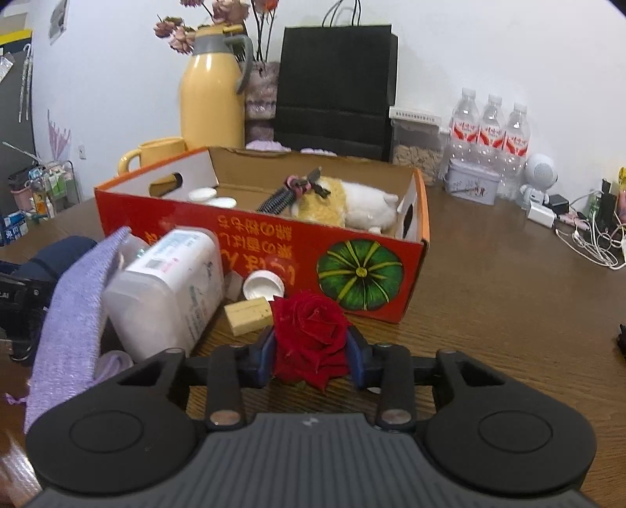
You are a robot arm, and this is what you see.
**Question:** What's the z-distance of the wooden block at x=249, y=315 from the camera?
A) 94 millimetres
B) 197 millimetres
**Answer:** B

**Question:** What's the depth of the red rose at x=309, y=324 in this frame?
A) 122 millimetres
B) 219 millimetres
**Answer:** A

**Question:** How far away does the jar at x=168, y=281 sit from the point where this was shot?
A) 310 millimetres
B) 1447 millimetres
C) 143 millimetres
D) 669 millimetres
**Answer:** C

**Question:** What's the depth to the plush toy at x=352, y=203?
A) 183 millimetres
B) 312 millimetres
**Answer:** B

